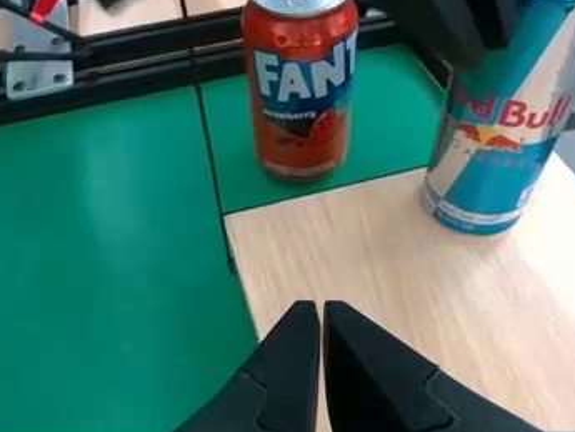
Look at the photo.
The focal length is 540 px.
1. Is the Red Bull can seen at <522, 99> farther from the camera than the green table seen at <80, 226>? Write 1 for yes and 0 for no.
0
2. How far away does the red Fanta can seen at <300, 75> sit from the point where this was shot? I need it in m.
0.304 metres
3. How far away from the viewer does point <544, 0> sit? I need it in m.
0.184 metres
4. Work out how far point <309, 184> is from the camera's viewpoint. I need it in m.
0.367 metres
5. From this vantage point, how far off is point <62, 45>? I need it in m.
0.440 metres
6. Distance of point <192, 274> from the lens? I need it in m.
0.324 metres
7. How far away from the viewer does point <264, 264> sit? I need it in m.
0.271 metres
